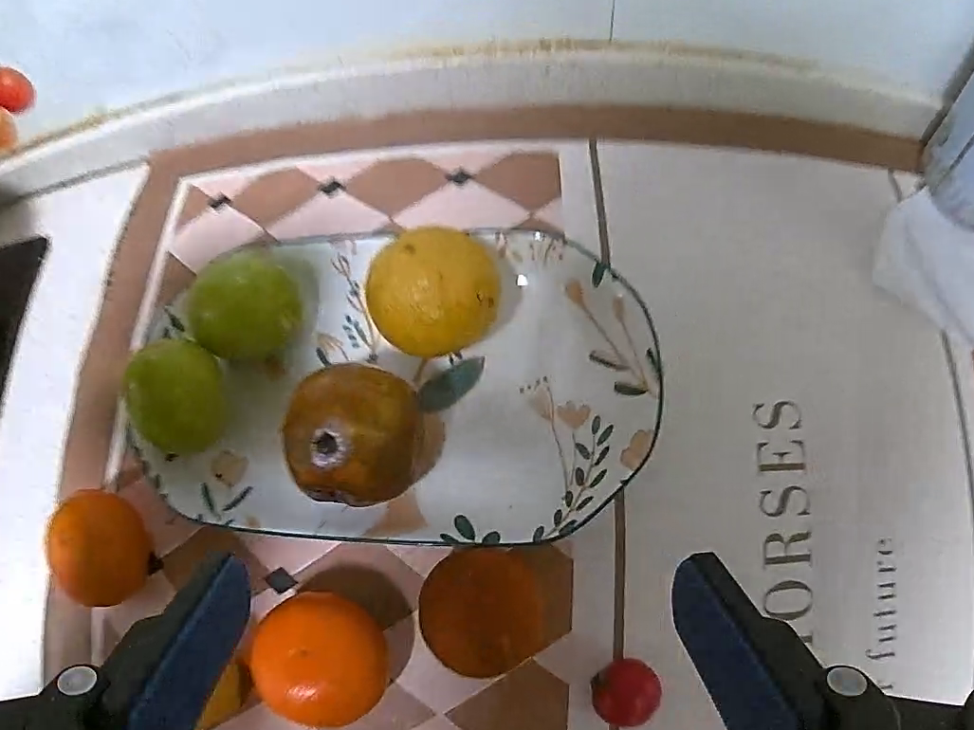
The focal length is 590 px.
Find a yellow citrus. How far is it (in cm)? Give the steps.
Position in the image: (433, 286)
Edges: (366, 292), (500, 292)
Apparent size = 500 − 366 = 134 px
Actual size ≈ 5.9 cm
Distance from the camera = focal length × actual size ÷ apparent size = 590 × 5.9 ÷ 134 = 26.0 cm
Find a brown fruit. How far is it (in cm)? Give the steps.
Position in the image: (355, 419)
Edges: (340, 502), (363, 364)
Apparent size = √((363 − 340)² + (502 − 364)²) = 140 px
Actual size ≈ 5.7 cm
Distance from the camera = focal length × actual size ÷ apparent size = 590 × 5.7 ÷ 140 = 24.0 cm
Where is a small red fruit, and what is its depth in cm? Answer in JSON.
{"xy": [629, 689], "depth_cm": 22.1}
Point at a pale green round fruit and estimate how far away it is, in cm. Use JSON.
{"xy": [175, 393], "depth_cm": 25.8}
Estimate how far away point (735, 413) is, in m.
0.28
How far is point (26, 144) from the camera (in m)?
0.37
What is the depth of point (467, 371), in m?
0.29
